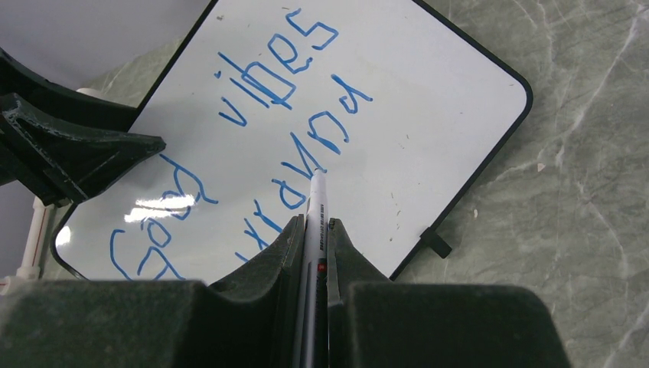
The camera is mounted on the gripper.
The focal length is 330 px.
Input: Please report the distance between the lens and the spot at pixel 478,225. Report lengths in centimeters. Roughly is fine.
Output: The camera is 33 cm from the spot at pixel 478,225.
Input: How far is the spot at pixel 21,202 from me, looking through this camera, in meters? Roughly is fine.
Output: Roughly 0.70 m from the viewpoint.
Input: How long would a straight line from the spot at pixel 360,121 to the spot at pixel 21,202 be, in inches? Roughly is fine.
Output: Just about 32 in.
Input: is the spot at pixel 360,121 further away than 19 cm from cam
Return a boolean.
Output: True
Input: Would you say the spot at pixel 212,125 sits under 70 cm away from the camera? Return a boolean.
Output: True
